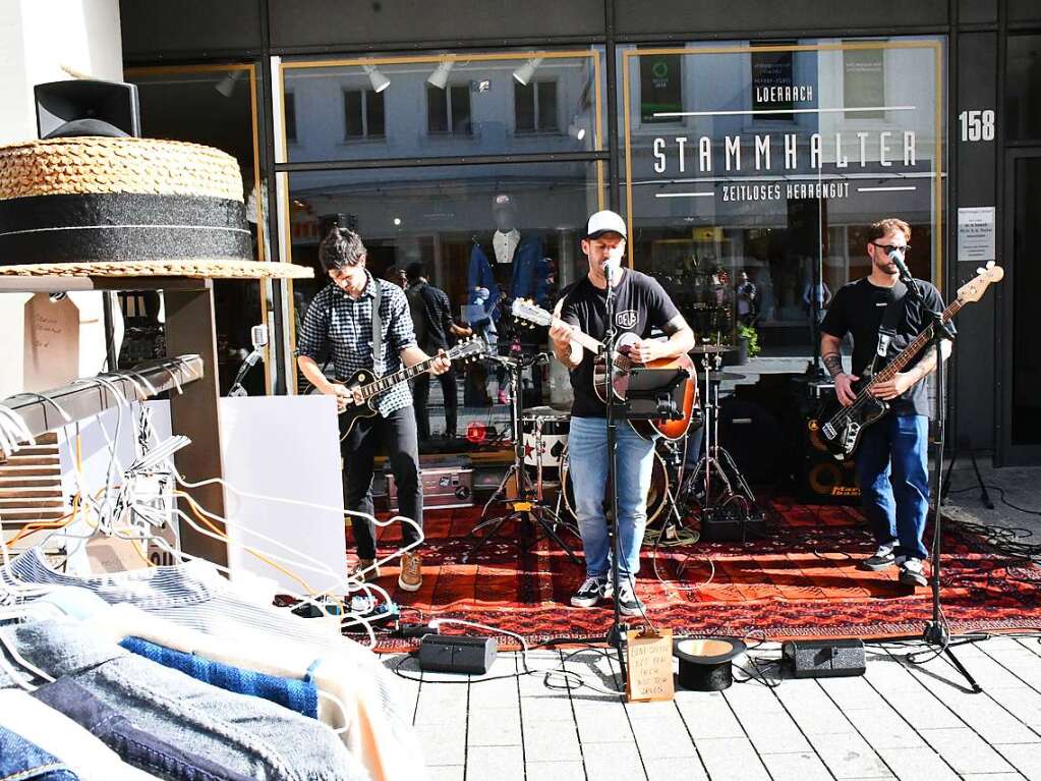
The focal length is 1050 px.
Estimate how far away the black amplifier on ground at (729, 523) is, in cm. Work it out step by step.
Edge pixels: (700, 520), (766, 520)
Physical size ~ 38.8 cm
Size in pixels = 766 - 700 = 66 px
Distance = focal length * physical size / size in pixels = 1050 * 38.8 / 66 = 617.3 cm
